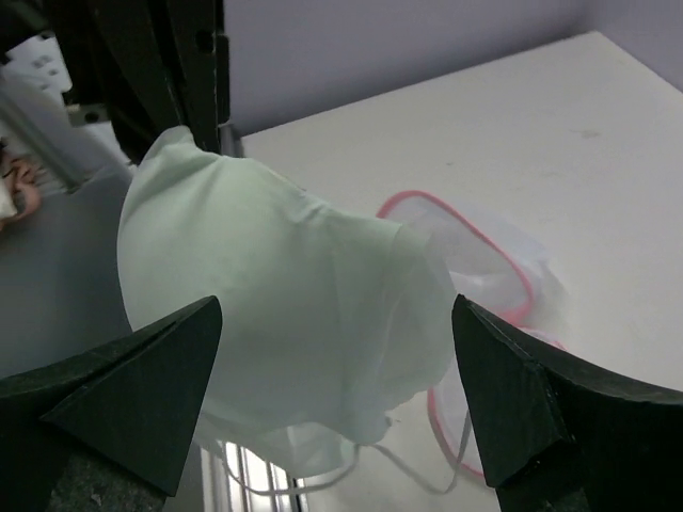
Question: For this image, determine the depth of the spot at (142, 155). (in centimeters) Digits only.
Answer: 20.2

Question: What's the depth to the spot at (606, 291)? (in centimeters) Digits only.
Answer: 48.5

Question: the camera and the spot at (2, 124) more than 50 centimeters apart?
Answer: yes

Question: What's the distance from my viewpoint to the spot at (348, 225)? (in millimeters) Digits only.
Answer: 159

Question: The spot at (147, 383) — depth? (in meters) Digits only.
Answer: 0.096

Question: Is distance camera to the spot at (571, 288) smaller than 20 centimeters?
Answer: no

